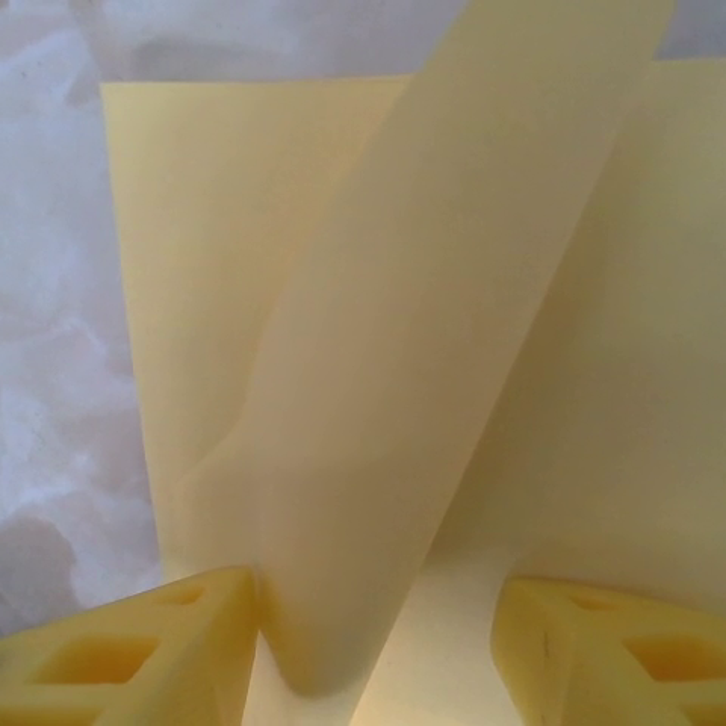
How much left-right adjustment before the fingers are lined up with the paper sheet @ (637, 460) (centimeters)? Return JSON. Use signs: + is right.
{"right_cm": 2.9}

